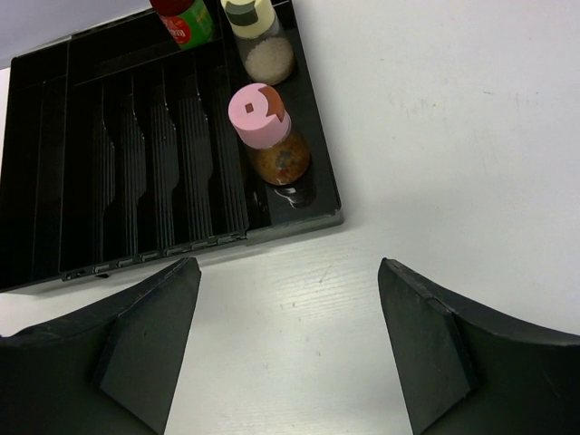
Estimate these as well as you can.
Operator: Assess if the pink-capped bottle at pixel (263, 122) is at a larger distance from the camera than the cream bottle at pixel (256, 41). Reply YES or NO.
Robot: NO
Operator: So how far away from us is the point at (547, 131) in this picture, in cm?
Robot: I'd say 35.0 centimeters.
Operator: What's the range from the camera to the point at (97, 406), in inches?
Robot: 2.9 inches from the camera.
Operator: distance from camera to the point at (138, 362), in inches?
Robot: The camera is 3.7 inches from the point at (138, 362).
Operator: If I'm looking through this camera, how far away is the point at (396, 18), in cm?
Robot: About 42.7 centimeters from the camera.
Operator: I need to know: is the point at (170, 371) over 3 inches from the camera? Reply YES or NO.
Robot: YES
